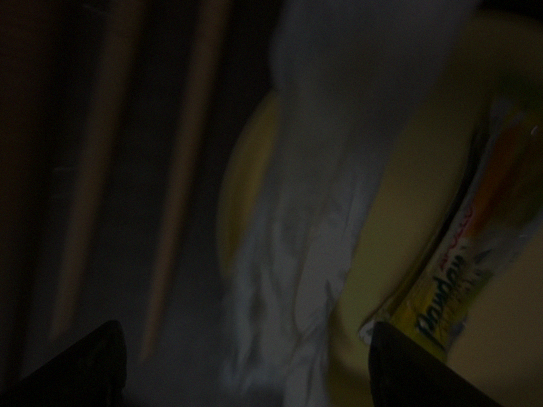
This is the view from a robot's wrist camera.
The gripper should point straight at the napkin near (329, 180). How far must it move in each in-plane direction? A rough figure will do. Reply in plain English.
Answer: 4 centimetres right and 1 centimetre up.
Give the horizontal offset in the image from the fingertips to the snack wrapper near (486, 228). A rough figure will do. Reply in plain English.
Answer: Roughly 10 centimetres right.
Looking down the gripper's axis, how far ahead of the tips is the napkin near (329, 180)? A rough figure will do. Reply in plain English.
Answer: 10 centimetres in the pointing direction.
